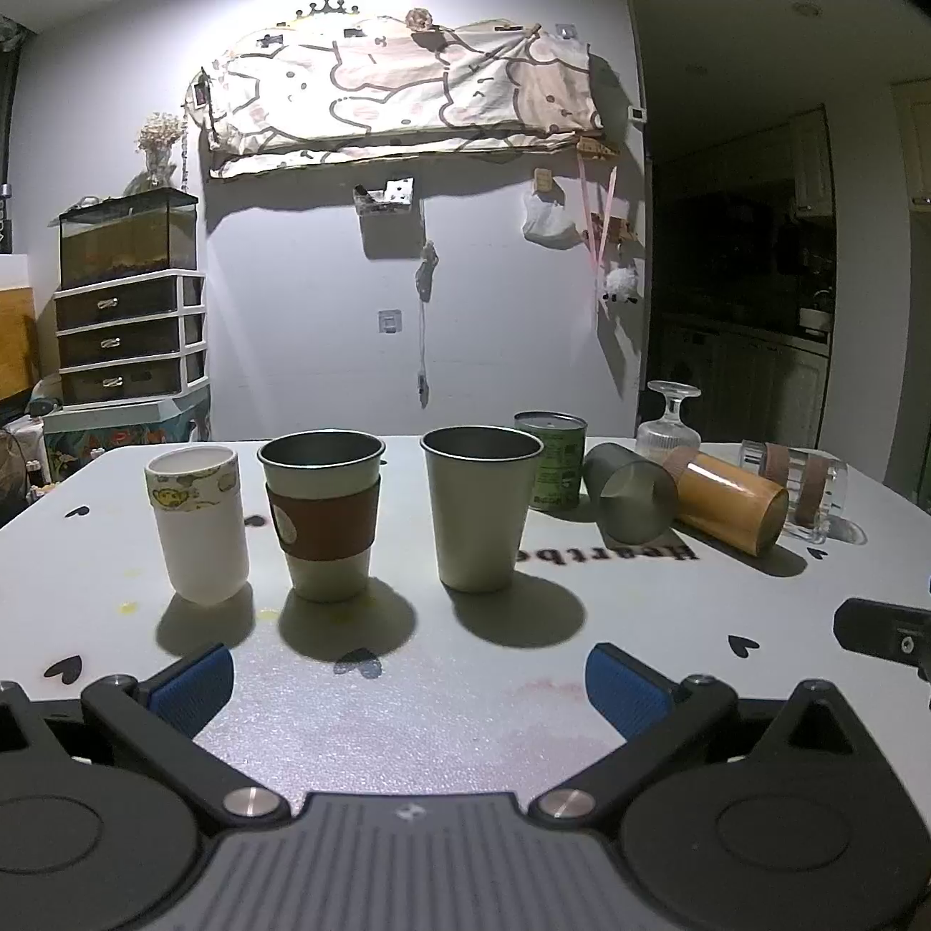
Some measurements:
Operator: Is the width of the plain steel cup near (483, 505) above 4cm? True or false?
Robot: True.
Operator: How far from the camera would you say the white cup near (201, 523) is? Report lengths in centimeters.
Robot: 31.5cm.
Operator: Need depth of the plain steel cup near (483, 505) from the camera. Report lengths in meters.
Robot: 0.331m.
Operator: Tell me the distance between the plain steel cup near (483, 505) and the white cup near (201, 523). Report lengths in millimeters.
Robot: 176mm.
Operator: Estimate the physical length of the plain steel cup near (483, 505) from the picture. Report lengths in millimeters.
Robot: 117mm.
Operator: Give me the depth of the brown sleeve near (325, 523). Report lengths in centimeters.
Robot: 32.3cm.
